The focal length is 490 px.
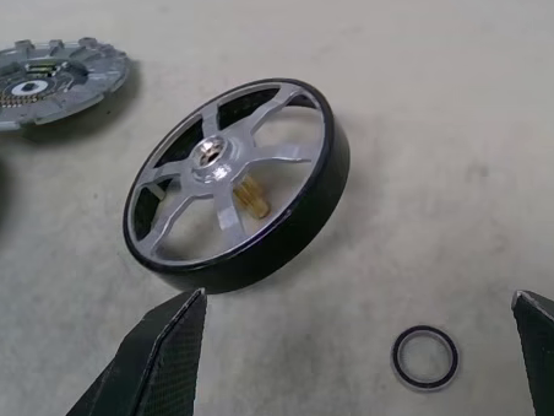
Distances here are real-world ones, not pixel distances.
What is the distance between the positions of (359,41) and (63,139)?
141 millimetres

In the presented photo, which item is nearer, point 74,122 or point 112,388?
point 112,388

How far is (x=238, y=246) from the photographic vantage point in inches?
5.10

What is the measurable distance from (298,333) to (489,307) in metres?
0.06

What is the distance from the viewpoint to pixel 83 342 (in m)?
0.15

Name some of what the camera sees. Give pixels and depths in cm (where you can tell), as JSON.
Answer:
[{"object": "rotor", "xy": [237, 181], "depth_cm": 15.1}, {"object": "small dark ring", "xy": [425, 357]}]

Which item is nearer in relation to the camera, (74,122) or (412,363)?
(412,363)

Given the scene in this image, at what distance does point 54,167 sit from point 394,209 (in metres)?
0.15

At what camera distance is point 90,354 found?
5.89 inches

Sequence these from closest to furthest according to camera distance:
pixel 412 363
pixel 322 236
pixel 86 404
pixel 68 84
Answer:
pixel 86 404, pixel 412 363, pixel 322 236, pixel 68 84

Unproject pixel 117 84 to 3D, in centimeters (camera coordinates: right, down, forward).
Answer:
(-7.1, -5.5, 22.1)

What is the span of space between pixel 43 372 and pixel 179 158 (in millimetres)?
84

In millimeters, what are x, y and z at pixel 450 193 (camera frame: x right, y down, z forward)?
(58, -5, 157)

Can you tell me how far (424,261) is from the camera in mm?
143

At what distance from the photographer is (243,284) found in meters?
0.14

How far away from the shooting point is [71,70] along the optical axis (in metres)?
0.24

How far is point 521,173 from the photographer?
0.512 ft

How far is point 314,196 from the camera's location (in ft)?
0.44
